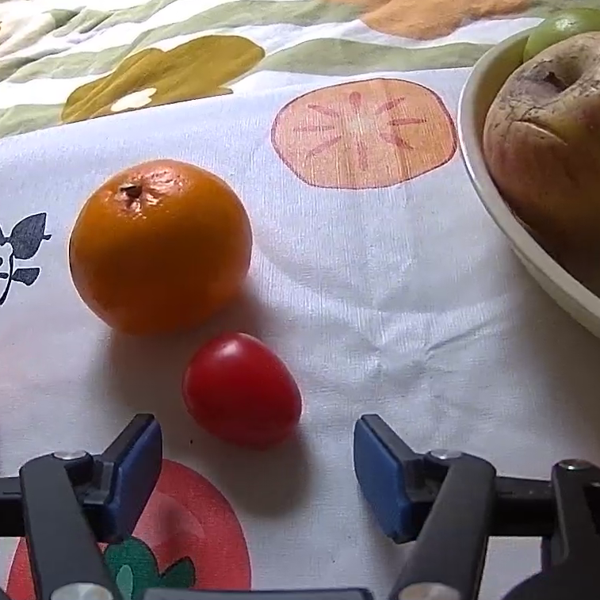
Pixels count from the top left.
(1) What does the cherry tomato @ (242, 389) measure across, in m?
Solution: 0.036
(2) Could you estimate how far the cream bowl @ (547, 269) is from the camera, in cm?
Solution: 14.8
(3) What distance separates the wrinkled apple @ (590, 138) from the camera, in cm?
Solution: 13.7
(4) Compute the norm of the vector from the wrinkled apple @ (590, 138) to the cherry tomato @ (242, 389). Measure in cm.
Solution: 11.9
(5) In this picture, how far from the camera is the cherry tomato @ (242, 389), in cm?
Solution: 16.1
